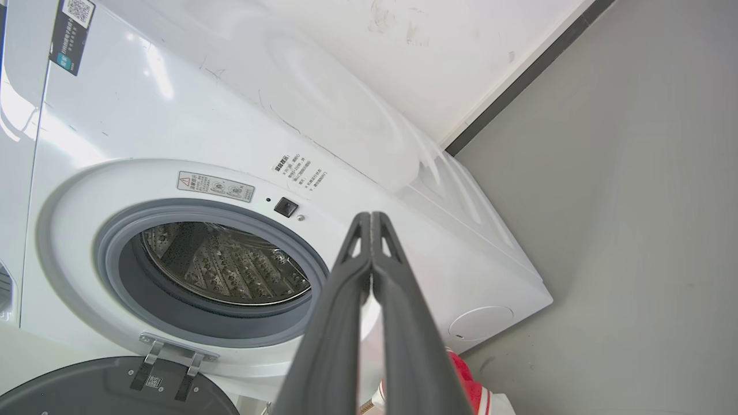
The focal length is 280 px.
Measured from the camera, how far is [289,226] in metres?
0.370

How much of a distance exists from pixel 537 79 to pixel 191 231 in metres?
1.051

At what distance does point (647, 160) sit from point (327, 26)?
30.19 inches

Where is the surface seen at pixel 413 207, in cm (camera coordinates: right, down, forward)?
(5.5, 0.3, 34.3)

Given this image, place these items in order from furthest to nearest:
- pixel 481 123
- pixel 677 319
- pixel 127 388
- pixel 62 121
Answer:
pixel 481 123 > pixel 127 388 > pixel 677 319 > pixel 62 121

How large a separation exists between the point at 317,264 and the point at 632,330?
464 mm

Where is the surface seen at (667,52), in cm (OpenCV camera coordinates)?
(60.0, -30.5, 53.6)

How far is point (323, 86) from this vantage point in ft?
1.469

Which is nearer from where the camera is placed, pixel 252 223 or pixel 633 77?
pixel 252 223

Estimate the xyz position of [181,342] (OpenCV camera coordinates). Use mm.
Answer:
(-349, 259, 521)

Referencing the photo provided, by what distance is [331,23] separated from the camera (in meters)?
0.748

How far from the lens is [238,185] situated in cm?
32.9

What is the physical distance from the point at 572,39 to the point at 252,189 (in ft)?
3.054

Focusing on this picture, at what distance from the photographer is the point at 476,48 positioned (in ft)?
2.585

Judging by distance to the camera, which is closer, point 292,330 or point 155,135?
point 155,135

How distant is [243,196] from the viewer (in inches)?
13.33

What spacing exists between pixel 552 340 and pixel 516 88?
0.702 m

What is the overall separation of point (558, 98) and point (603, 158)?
0.252m

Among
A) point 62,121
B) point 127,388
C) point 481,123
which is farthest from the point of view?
point 481,123

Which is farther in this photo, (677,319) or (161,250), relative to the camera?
(161,250)

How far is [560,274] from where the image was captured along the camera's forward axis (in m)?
0.518

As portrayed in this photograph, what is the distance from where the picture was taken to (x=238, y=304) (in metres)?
0.603

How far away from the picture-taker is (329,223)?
1.204 ft
